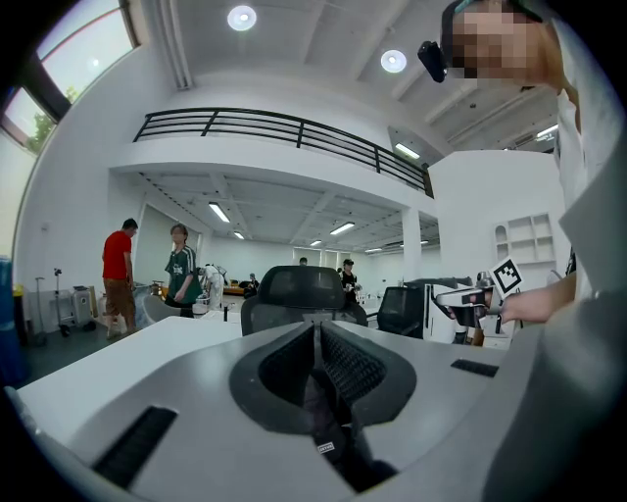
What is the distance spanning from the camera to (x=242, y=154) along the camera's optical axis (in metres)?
1.56

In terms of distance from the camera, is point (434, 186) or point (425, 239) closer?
point (434, 186)

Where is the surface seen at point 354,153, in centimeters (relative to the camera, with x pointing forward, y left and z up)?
(235.6, -74.0, 176.7)

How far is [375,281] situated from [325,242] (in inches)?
91.32

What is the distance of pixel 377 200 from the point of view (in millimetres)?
2290

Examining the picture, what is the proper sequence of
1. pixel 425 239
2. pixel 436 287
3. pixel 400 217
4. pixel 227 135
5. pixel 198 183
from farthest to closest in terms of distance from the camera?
pixel 425 239, pixel 400 217, pixel 198 183, pixel 227 135, pixel 436 287

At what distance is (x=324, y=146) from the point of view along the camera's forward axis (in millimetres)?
2184

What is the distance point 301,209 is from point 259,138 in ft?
5.58

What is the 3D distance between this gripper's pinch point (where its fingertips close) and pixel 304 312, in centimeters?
52.6

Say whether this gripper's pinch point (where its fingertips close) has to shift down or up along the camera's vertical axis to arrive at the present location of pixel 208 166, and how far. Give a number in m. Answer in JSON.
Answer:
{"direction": "up", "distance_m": 1.130}

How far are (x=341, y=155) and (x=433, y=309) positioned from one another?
2679 mm

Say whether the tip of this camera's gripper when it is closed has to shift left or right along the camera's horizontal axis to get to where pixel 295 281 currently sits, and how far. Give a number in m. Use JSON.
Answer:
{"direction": "left", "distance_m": 0.084}

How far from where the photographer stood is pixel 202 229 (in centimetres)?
463.3

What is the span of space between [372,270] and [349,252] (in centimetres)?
110.1

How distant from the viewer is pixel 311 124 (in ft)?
6.78

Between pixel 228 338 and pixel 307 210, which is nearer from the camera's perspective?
pixel 228 338

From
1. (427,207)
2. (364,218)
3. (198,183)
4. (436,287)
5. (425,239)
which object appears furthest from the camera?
(425,239)

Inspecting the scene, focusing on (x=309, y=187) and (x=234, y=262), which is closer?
(x=309, y=187)

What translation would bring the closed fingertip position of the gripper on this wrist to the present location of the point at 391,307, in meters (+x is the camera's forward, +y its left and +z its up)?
(1.420, -0.889, -0.598)

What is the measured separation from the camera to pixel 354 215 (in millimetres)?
3623

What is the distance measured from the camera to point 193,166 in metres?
1.45

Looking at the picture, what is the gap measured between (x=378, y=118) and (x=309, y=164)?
9.509 ft

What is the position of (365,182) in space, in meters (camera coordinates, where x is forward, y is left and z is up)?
(2.088, -0.806, 1.044)

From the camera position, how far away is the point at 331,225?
438.1 centimetres

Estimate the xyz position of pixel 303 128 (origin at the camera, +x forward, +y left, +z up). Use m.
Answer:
(2.049, 0.167, 2.024)

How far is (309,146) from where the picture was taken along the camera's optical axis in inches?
83.37

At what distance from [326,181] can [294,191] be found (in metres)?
0.94
